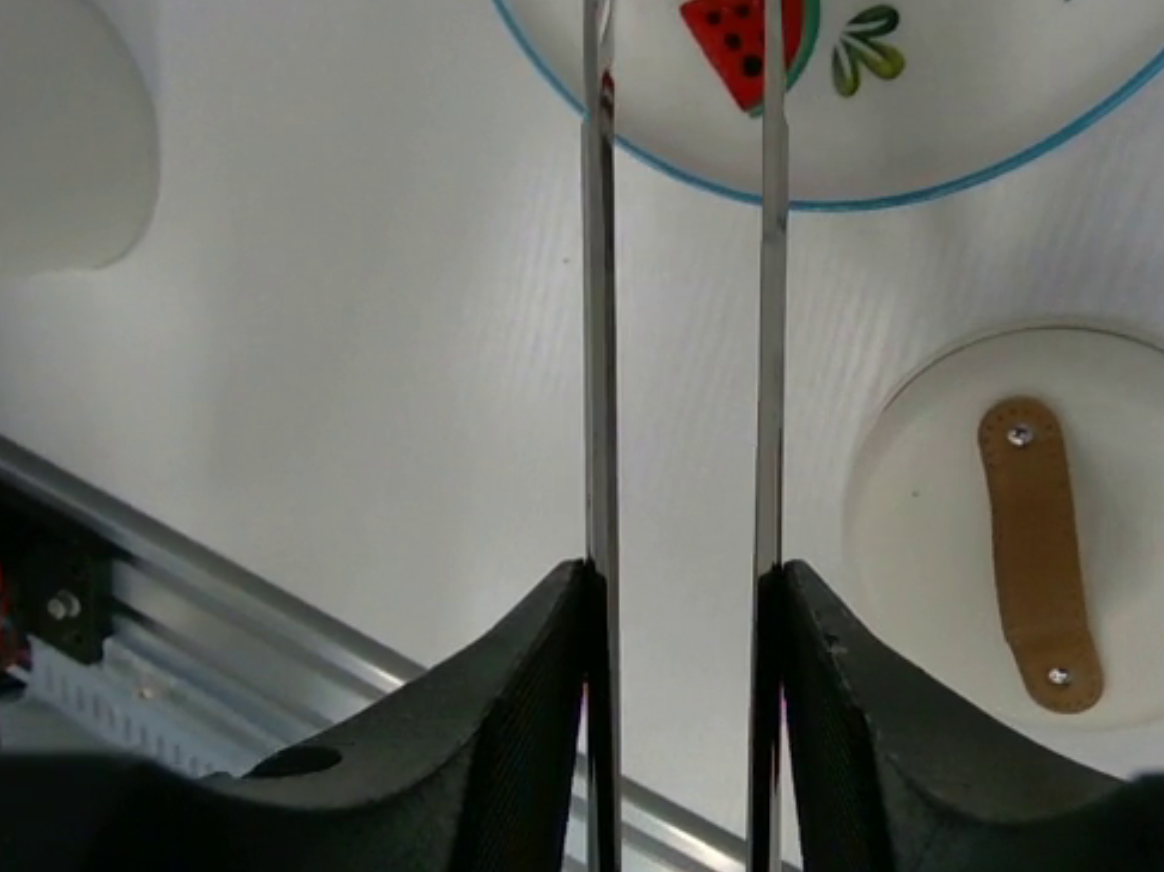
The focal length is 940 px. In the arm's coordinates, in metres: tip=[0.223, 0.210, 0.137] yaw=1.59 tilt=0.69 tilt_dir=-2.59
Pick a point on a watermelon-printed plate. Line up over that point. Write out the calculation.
Watermelon-printed plate: pixel (978, 8)
Spot straight below the gripper: (861, 404)
Offset right in the picture: about 0.024 m
Offset up in the picture: about 0.099 m
Picture right, in the arm's axes = (cos(yaw), sin(yaw)) = (cos(1.59), sin(1.59)) = (-0.019, 1.000)
Picture up, in the arm's axes = (-sin(yaw), cos(yaw)) = (-1.000, -0.019)
Move = offset right * picture right + offset up * picture up = 0.024 * (-0.019, 1.000) + 0.099 * (-1.000, -0.019) = (-0.099, 0.022) m
New position = tip + move = (0.223, 0.210) + (-0.099, 0.022) = (0.124, 0.232) m
Length of the move = sqrt((-0.099)^2 + 0.022^2) = 0.101 m
Lined up to begin with (within 0.02 m)? 0.101 >= 0.02, so no
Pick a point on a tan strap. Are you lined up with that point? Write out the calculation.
Tan strap: pixel (1043, 605)
Spot straight below the gripper: (861, 404)
Offset right in the picture: about 0.053 m
Offset up in the picture: about -0.032 m
Picture right, in the arm's axes = (cos(yaw), sin(yaw)) = (cos(1.59), sin(1.59)) = (-0.019, 1.000)
Picture up, in the arm's axes = (-sin(yaw), cos(yaw)) = (-1.000, -0.019)
Move = offset right * picture right + offset up * picture up = 0.053 * (-0.019, 1.000) + (-0.032) * (-1.000, -0.019) = (0.031, 0.054) m
New position = tip + move = (0.223, 0.210) + (0.031, 0.054) = (0.254, 0.264) m
Length of the move = sqrt(0.031^2 + 0.054^2) = 0.062 m
Lined up (within 0.02 m)? 0.062 >= 0.02, so no
